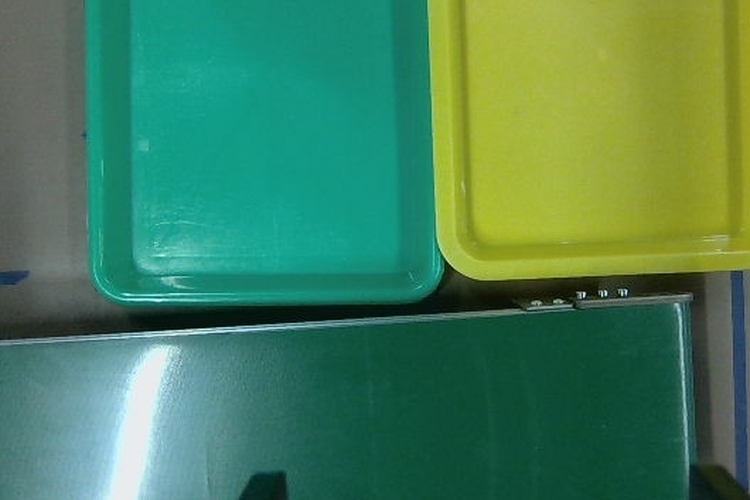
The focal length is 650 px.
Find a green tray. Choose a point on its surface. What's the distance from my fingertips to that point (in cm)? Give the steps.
Where the fingertips would meet: pixel (483, 488), depth ≈ 16.0 cm
Green tray: pixel (259, 119), depth ≈ 49.2 cm
Forward = object depth − fingertip depth = 49.2 − 16.0 = 33.2 cm
Right of the fingertips ≈ -14.6 cm
Down from the fingertips ≈ -15.2 cm
Distance = √(forward² + right² + down²) = √(33.2² + (-14.6)² + (-15.2)²) = 39.3 cm
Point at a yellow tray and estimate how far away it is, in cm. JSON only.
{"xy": [612, 89], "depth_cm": 50.5}
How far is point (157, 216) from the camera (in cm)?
49.0
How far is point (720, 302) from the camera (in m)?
0.515
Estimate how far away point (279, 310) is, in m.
0.491
